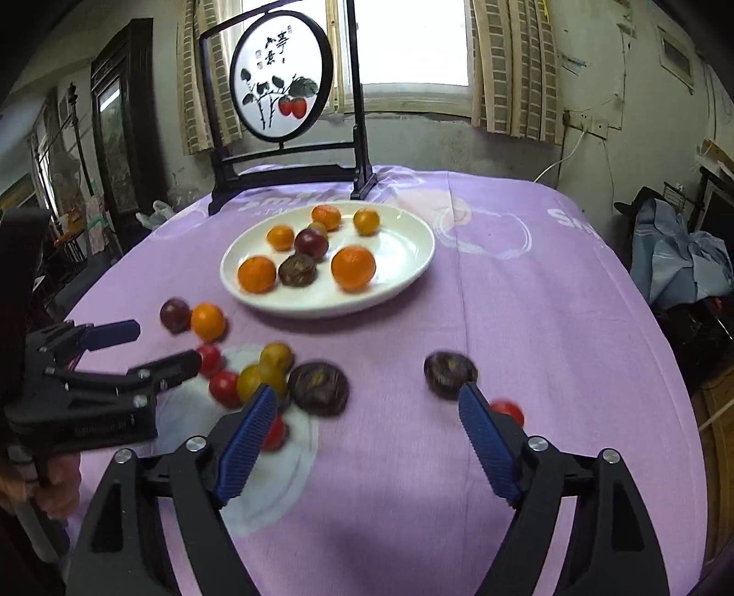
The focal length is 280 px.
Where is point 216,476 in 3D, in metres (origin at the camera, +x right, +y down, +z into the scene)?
(-0.042, 0.046, 0.061)

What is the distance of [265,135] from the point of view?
1.594 ft

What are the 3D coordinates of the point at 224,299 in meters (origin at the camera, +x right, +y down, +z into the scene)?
(-0.171, -0.016, 0.304)

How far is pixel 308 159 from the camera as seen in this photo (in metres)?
1.088

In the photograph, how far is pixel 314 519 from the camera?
139mm

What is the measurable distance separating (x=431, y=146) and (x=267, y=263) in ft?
3.170

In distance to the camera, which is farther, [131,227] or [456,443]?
[131,227]

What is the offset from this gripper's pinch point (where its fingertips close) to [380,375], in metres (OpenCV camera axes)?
(0.008, 0.014, 0.092)

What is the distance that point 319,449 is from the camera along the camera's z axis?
0.578 ft

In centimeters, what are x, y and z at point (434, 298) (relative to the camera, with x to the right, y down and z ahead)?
(6.7, -1.4, 28.3)

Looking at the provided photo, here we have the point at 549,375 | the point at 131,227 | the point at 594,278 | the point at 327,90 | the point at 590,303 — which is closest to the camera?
the point at 549,375

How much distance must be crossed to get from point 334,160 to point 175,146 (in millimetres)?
994

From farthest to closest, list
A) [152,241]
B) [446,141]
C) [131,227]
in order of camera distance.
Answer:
1. [131,227]
2. [446,141]
3. [152,241]

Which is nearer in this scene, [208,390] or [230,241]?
[208,390]

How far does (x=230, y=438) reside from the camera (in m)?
0.075

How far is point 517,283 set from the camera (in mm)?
284

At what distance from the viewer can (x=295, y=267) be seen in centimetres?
29.2

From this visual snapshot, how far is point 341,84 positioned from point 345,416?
116.5cm

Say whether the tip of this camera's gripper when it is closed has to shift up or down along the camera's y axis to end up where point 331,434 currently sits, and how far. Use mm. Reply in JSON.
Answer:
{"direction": "down", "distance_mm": 50}

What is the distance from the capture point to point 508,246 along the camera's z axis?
1.111 feet

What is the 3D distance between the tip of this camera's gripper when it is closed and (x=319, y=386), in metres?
0.073

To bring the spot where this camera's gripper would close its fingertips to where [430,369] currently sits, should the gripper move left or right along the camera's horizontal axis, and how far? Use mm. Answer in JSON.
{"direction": "right", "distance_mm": 44}

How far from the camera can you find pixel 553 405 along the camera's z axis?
0.177m

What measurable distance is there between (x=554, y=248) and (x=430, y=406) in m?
0.302

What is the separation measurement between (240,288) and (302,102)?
0.368 m

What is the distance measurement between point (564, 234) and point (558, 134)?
2.130ft

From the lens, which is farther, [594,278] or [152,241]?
[152,241]
